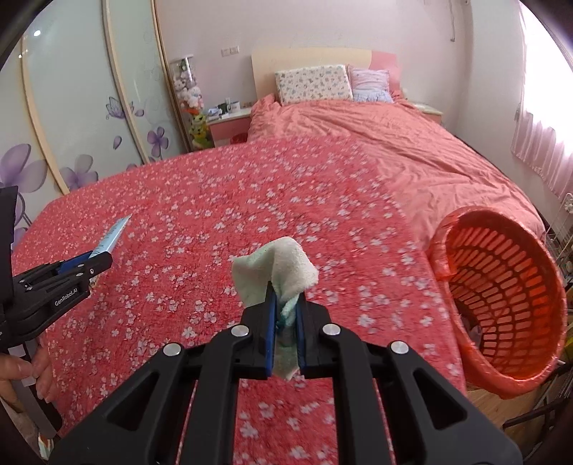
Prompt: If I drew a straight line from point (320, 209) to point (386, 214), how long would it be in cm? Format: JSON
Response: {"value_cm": 8.0}

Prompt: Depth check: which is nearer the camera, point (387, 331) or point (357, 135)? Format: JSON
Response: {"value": "point (387, 331)"}

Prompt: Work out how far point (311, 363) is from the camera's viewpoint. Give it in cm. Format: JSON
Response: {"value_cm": 6.5}

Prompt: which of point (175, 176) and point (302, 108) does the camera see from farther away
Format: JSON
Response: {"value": "point (302, 108)"}

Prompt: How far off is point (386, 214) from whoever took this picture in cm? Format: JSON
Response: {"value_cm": 24.4}

